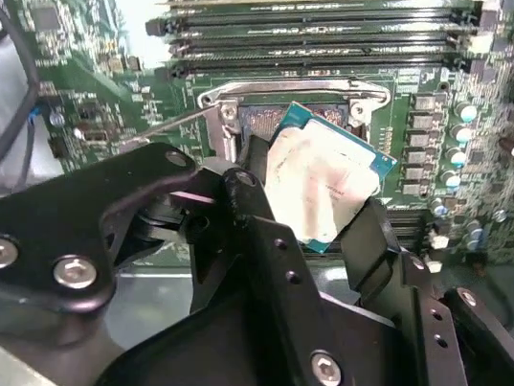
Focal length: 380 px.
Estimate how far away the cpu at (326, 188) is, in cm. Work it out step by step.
Real size ≈ 4.4 cm
Edge pixels: (267, 153), (360, 208)
Size in pixels = √((360 - 267)² + (208 - 153)²) = 108 px
Distance from the camera = focal length · real size / size in pixels = 380 · 4.4 / 108 = 15.5 cm
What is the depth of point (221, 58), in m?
0.194
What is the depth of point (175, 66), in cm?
18.7
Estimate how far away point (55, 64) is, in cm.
20.0
